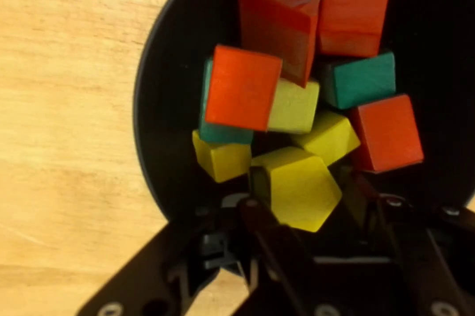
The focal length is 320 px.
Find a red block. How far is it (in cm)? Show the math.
Location: (390, 150)
Edge pixels: (375, 102), (391, 169)
Apparent size = sqrt((391 - 375)^2 + (169 - 102)^2) = 69 px
Actual size ≈ 3.6 cm
Depth = focal length * actual size / apparent size = 320 * 3.6 / 69 = 16.7 cm
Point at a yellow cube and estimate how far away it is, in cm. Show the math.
Location: (330, 140)
Edge pixels: (309, 151), (349, 121)
Apparent size = sqrt((349 - 309)^2 + (151 - 121)^2) = 50 px
Actual size ≈ 2.6 cm
Depth = focal length * actual size / apparent size = 320 * 2.6 / 50 = 16.6 cm
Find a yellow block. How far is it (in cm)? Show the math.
Location: (305, 191)
Edge pixels: (283, 148), (318, 229)
Apparent size = sqrt((318 - 283)^2 + (229 - 148)^2) = 88 px
Actual size ≈ 4.5 cm
Depth = focal length * actual size / apparent size = 320 * 4.5 / 88 = 16.4 cm
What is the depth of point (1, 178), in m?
0.204
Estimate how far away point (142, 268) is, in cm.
8.9
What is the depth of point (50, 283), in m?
0.228
